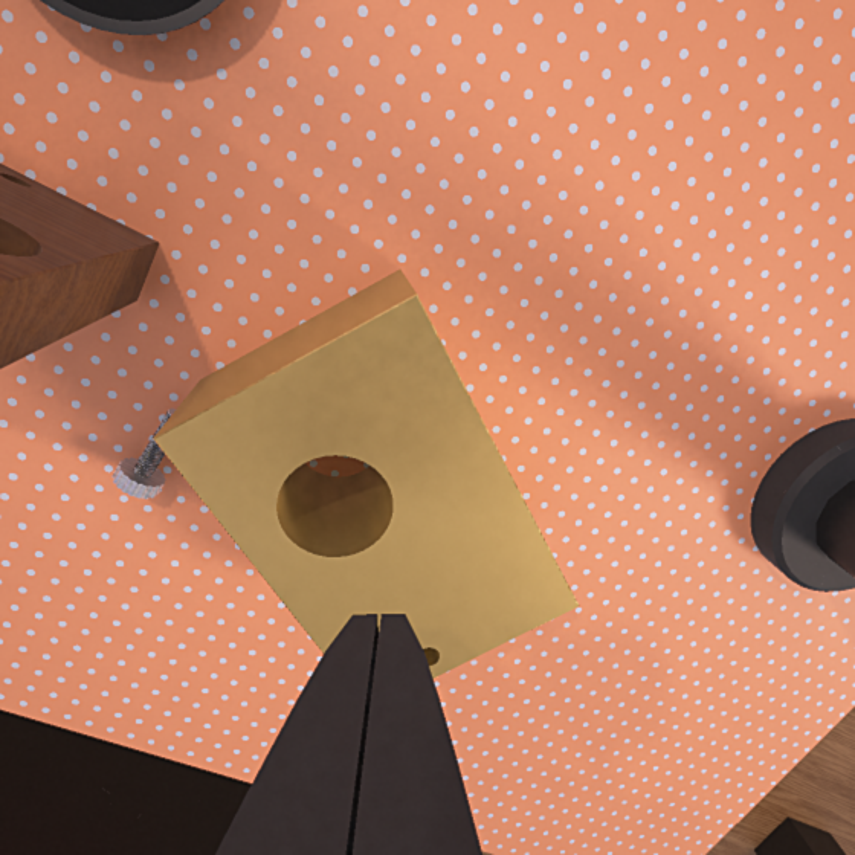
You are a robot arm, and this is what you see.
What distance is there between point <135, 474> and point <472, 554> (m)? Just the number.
0.141
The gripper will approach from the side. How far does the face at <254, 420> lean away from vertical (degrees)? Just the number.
90
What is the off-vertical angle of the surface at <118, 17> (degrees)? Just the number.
30
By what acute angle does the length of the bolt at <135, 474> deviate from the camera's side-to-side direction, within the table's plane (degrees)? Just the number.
55
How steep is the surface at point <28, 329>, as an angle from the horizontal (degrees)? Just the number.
90
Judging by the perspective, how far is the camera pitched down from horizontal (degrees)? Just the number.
67
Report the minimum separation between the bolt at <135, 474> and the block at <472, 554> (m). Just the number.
0.011
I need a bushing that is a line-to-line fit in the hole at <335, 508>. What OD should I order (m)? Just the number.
0.039
